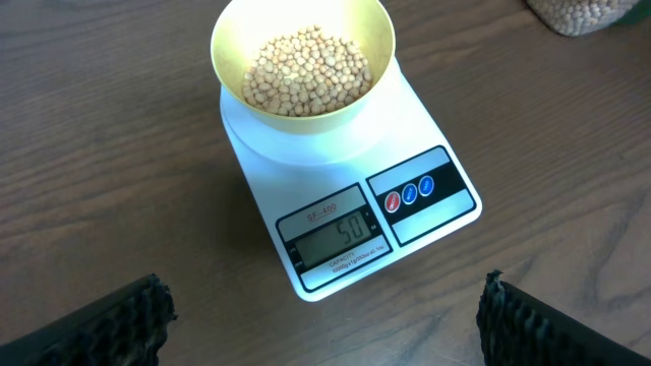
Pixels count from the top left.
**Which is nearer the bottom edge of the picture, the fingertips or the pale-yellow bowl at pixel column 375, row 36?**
The fingertips are closer to the bottom edge than the pale-yellow bowl at pixel column 375, row 36.

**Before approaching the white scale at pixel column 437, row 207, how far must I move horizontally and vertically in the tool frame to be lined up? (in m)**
The alignment correction needed for the white scale at pixel column 437, row 207 in gripper coordinates is 0.081 meters to the right and 0.051 meters down.

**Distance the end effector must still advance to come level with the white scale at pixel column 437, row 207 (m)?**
About 0.140 meters along the axis.

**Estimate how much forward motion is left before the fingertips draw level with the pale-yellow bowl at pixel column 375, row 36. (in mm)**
About 184 millimeters, forward only.

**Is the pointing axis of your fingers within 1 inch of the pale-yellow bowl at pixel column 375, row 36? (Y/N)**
N

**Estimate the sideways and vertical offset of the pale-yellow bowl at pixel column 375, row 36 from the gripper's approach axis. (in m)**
The alignment correction needed for the pale-yellow bowl at pixel column 375, row 36 in the gripper's own frame is 0.034 meters to the right and 0.063 meters up.

